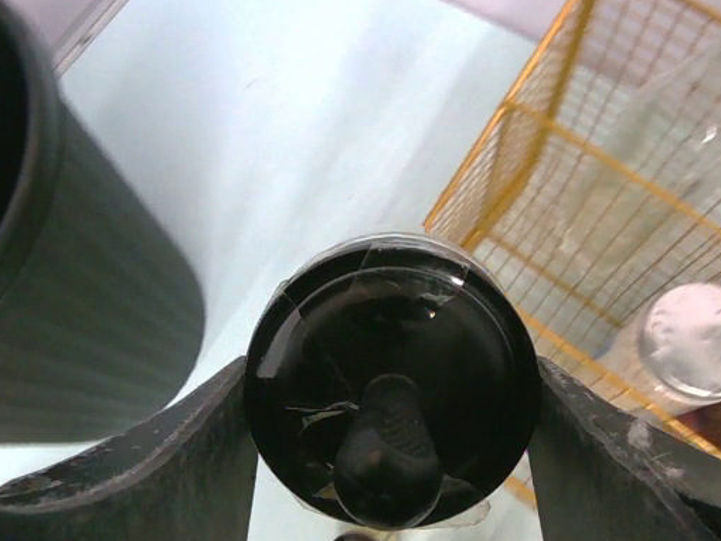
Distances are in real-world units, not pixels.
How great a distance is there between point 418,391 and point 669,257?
26.0 centimetres

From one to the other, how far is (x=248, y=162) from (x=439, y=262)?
449 mm

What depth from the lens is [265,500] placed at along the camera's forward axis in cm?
45.0

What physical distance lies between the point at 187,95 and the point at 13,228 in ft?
1.22

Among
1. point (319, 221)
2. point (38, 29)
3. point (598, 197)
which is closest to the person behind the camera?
point (598, 197)

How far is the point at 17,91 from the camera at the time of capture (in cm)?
34.6

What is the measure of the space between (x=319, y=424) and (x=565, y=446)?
5.0cm

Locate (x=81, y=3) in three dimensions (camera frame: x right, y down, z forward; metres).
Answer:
(-0.291, -0.279, 0.665)

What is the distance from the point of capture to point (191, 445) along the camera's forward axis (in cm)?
9.4

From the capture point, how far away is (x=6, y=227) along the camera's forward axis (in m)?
0.24

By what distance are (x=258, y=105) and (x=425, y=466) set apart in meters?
0.51

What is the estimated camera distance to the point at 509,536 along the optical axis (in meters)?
0.42

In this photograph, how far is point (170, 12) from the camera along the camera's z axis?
2.025 feet

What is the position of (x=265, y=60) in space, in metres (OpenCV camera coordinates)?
(-0.088, -0.197, 0.586)

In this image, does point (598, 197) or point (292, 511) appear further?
point (292, 511)

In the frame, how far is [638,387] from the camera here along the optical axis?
303 mm

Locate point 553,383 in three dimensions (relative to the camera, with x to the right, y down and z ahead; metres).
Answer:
(0.039, 0.023, 0.119)

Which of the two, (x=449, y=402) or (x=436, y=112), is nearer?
(x=449, y=402)

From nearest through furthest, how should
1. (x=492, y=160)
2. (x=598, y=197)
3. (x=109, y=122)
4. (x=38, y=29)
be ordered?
(x=598, y=197) < (x=492, y=160) < (x=109, y=122) < (x=38, y=29)

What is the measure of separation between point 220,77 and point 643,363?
458mm

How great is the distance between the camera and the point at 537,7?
20.94 inches

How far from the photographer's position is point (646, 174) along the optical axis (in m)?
0.30
